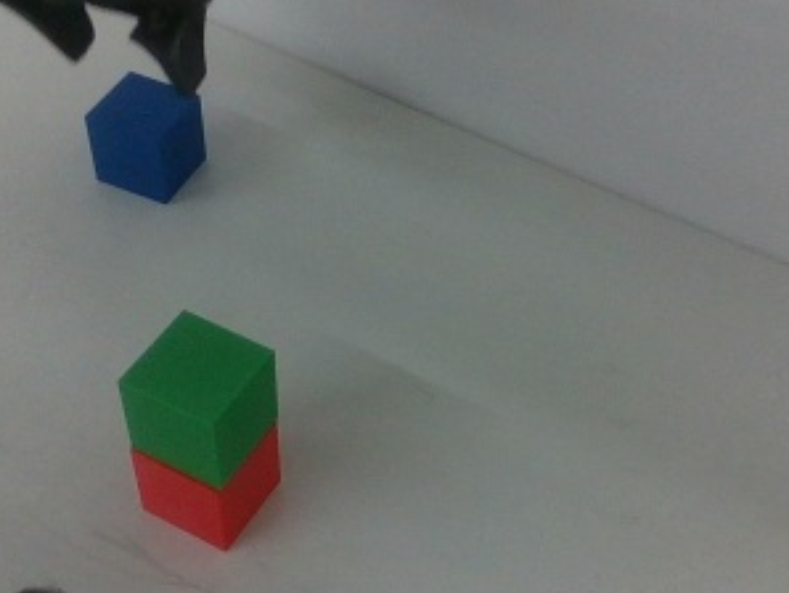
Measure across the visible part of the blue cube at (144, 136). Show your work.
Real span ≈ 7.4 cm
Opposite edges: (89, 116), (203, 158)
Apparent span = √((203 - 89)² + (158 - 116)²) = 121 px
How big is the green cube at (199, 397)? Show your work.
Real span ≈ 6.8 cm
Opposite edges: (167, 462), (232, 332)
Apparent span = √((232 - 167)² + (462 - 332)²) = 145 px
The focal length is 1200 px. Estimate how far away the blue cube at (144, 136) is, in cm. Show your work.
Distance = focal length × real span / apparent span = 1200 × 7.4 / 121 = 73.4 cm
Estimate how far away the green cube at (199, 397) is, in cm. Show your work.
Distance = focal length × real span / apparent span = 1200 × 6.8 / 145 = 56.3 cm
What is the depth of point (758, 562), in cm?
59.9
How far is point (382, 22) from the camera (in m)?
0.785
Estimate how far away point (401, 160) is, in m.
0.772
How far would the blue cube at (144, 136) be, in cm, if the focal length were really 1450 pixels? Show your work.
Distance = focal length × real span / apparent span = 1450 × 7.4 / 121 = 88.7 cm
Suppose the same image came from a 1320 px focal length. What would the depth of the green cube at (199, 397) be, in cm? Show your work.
Distance = focal length × real span / apparent span = 1320 × 6.8 / 145 = 61.9 cm
